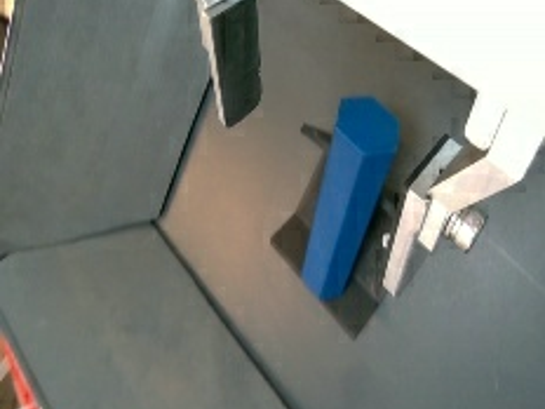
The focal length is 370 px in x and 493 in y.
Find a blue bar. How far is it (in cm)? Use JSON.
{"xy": [367, 139], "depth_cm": 25.5}
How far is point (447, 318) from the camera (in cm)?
35.3
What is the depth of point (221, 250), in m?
0.476
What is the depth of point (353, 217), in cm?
29.3
